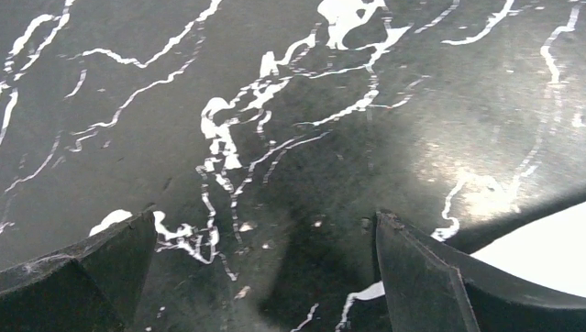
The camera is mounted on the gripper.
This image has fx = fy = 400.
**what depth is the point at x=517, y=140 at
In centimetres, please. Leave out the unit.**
14.5

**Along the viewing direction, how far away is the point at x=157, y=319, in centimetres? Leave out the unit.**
17.5

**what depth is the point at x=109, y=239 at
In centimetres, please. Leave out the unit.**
10.9

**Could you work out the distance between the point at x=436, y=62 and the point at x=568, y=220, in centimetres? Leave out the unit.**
7.3

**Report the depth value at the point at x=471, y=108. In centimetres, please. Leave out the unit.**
14.8

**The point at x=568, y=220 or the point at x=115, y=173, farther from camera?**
point at x=115, y=173

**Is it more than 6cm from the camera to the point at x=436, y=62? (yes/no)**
yes

